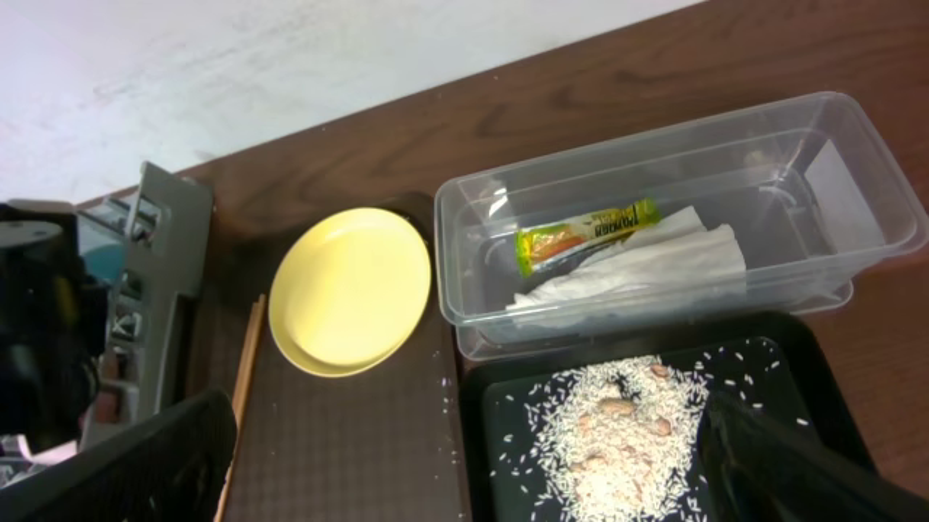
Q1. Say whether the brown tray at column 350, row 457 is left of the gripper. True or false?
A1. true

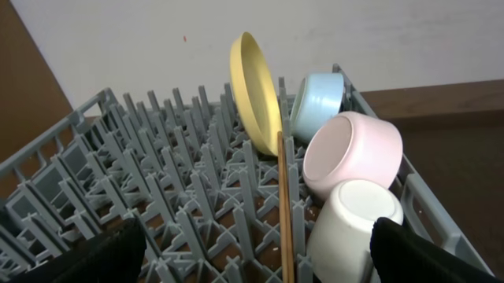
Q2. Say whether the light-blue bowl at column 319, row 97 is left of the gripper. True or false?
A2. false

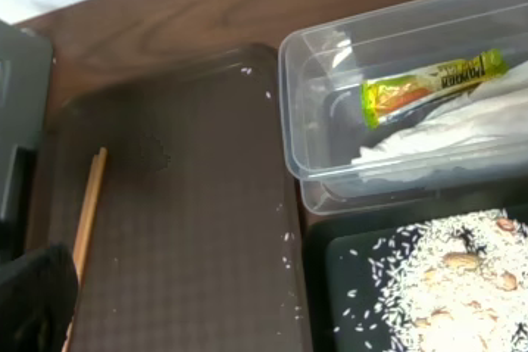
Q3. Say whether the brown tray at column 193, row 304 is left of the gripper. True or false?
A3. true

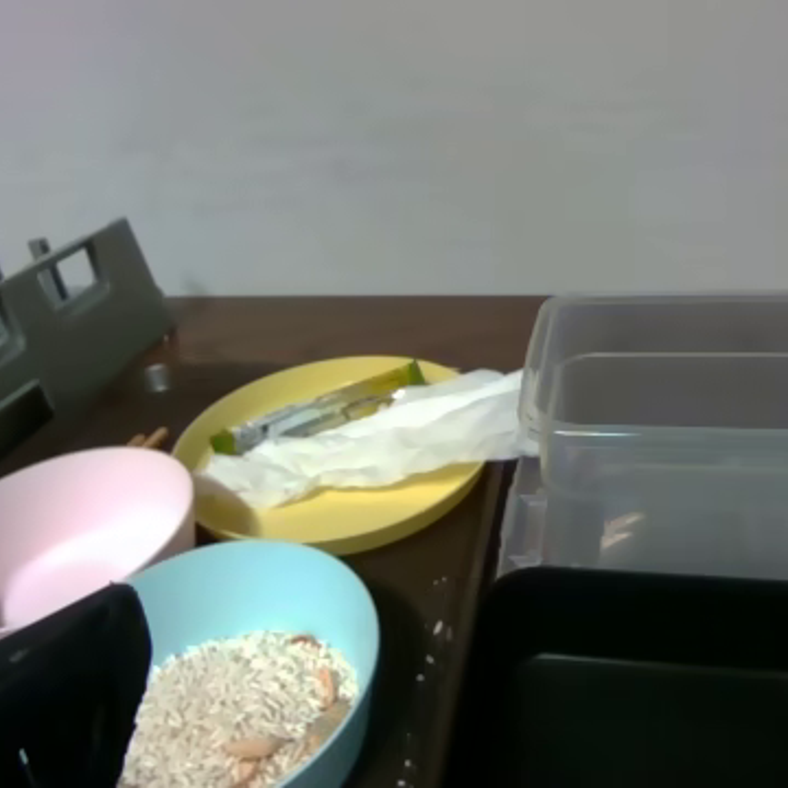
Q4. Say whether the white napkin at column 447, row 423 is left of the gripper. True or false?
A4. true

